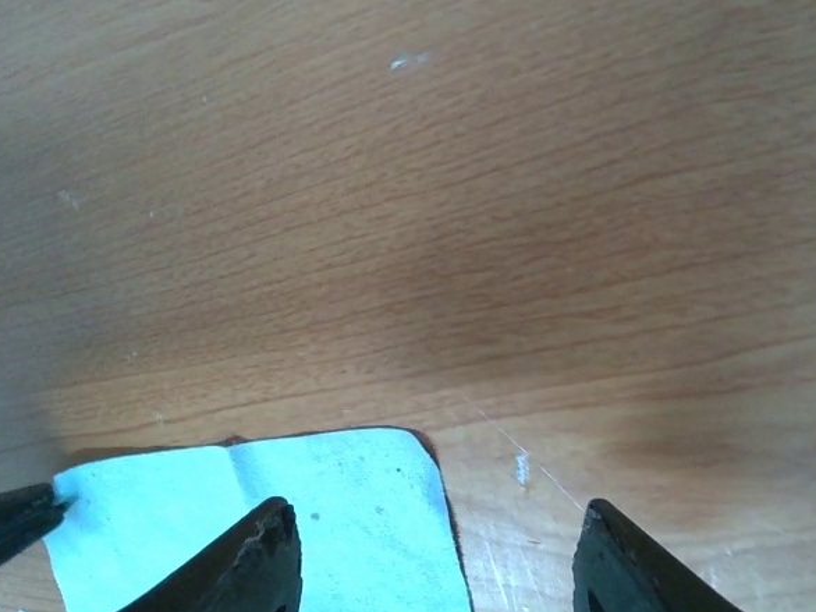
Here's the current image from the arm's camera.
[request] Say whether the light blue cloth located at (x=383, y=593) is less than 0.066 m from the pincer tips. Return a boolean.
[reply] True
